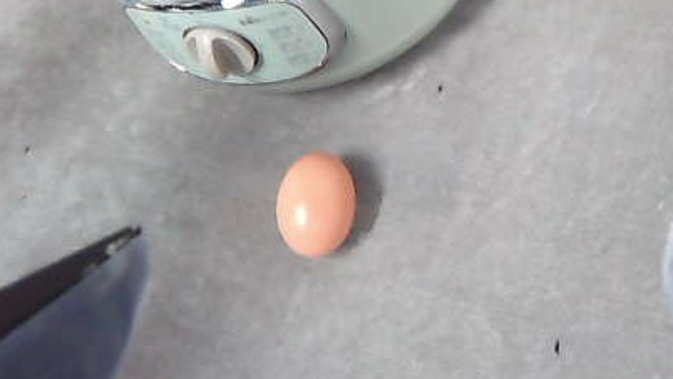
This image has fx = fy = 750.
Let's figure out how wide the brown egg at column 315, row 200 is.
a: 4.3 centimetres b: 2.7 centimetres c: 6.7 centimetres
a: 4.3 centimetres
